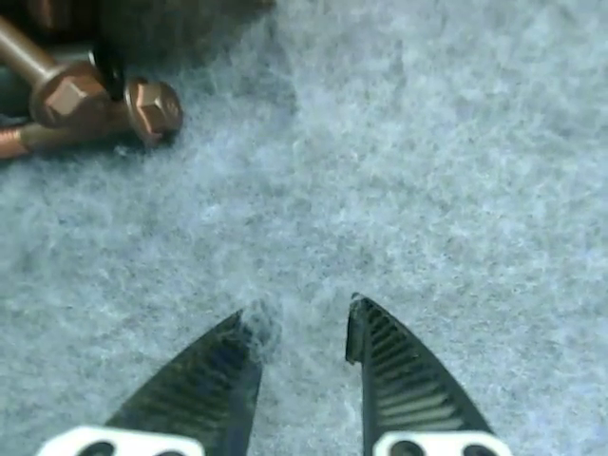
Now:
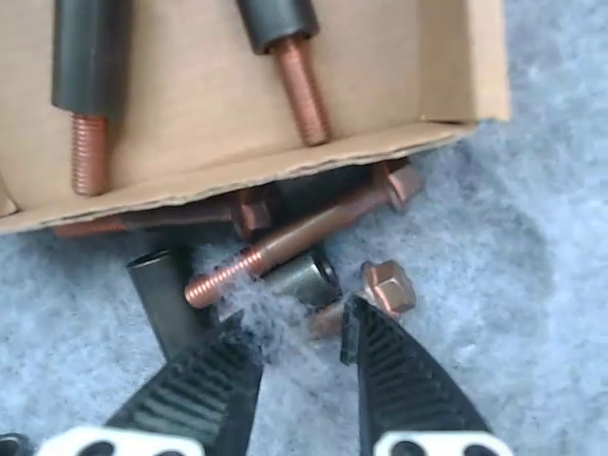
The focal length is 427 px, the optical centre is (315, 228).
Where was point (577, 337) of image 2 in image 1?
[311, 235]
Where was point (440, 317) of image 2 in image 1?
[206, 181]
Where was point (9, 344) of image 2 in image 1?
out of view
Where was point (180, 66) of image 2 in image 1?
out of view
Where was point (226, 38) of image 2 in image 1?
out of view
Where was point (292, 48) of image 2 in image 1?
out of view
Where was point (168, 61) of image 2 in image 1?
out of view
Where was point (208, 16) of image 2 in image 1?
out of view
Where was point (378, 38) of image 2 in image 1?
out of view
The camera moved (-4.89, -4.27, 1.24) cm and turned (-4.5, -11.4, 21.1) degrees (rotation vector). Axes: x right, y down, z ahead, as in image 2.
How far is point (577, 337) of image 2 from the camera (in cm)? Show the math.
In image 1: (311, 235)
Lens distortion: small
Without the rotation = (311, 235) rotated by (4.5, 11.4, -21.1) degrees = (392, 187)
Disparity in x = 392 - 577 = -185 px
Pixels from centre = 392 - 315 = 77 px
Depth = (focal length · move right - pixels from centre · move ahead) / disparity = (427 · (-4.89) - 77 · 1.24) / (-185) = (-2088.03 - 95.48) / (-185) = -2183.51 / (-185) = 11.8 cm
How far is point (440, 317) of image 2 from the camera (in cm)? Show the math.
In image 1: (206, 181)
Lens distortion: small
Without the rotation = (206, 181) rotated by (4.5, 11.4, -21.1) degrees = (276, 176)
Disparity in x = 276 - 440 = -164 px
Pixels from centre = 276 - 315 = -39 px
Depth = (focal length · move right - pixels from centre · move ahead) / disparity = (427 · (-4.89) - (-39) · 1.24) / (-164) = (-2088.03 - (-48.36)) / (-164) = -2039.67 / (-164) = 12.4 cm
